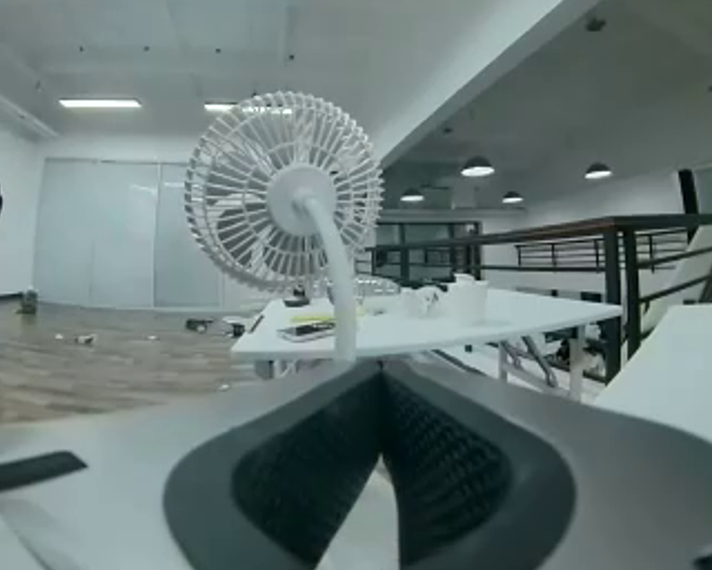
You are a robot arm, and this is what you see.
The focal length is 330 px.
What's the range from the camera to the spot at pixel (90,85)? Report lengths in meters. Answer in a sentence.
Answer: Along the camera's viewing axis, the spot at pixel (90,85) is 3.93 m out.
Is it more than 0.16 m from the camera to the fan @ (285,188)? Yes or no?
Answer: Yes.
Between the spot at pixel (165,150) and the spot at pixel (159,368), which is at greater depth? Answer in a sentence.
Answer: Of the pair the spot at pixel (165,150) and the spot at pixel (159,368), the one farther out is the spot at pixel (165,150).
Is the spot at pixel (486,43) or the spot at pixel (232,381) the nearer one? Answer in a sentence.
Answer: Looking at the spot at pixel (486,43) and the spot at pixel (232,381), what sits nearer the lens is the spot at pixel (486,43).
Which lies at the greater depth: the spot at pixel (103,152) or the spot at pixel (459,330)? Answer in a sentence.
Answer: Between the spot at pixel (103,152) and the spot at pixel (459,330), the object deeper in the scene is the spot at pixel (103,152).
What's the as-the-crow-flies distance from the fan @ (285,188) to the spot at pixel (232,381)? Report lengths in meters. Answer in a sentence.
Answer: The distance from the fan @ (285,188) to the spot at pixel (232,381) is 2.34 m.
